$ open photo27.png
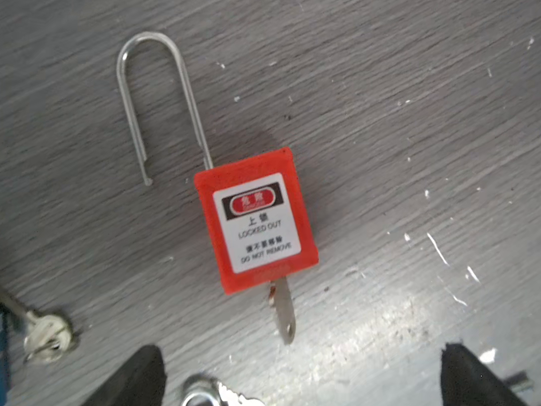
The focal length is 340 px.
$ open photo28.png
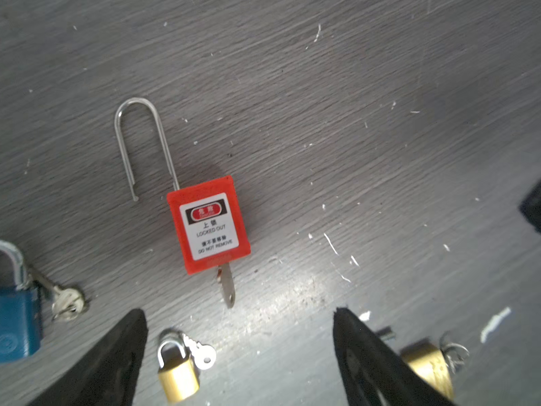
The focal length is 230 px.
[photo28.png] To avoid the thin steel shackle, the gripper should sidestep right.
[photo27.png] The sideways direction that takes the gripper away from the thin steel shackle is right.
